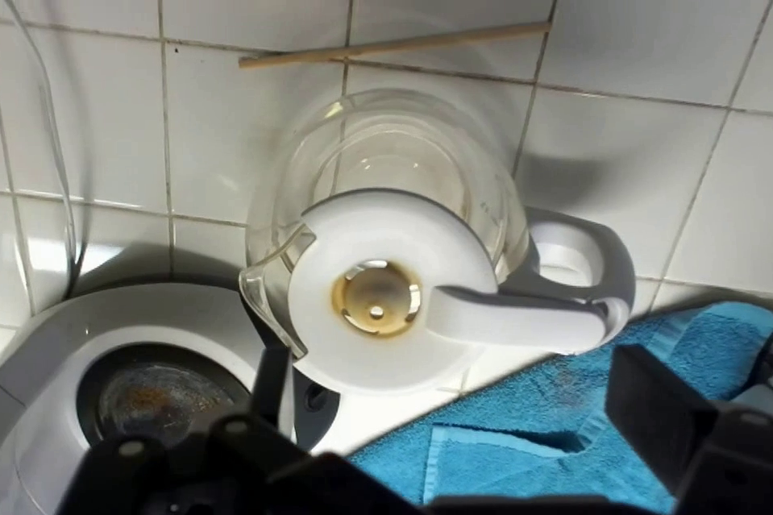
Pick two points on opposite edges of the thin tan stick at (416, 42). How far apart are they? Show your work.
True size ≈ 18.1 cm
Edge pixels: (238, 64), (549, 26)
Size in pixels = √((549 − 238)² + (64 − 26)²) = 313 px
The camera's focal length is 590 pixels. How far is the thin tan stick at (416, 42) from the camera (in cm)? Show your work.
Depth = focal length × true size ÷ size in pixels = 590 × 18.1 ÷ 313 = 34.1 cm
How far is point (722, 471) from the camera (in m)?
0.094
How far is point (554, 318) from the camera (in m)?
0.261
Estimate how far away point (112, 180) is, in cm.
40.4
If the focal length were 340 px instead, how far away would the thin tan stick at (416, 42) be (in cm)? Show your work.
Depth = focal length × true size ÷ size in pixels = 340 × 18.1 ÷ 313 = 19.7 cm
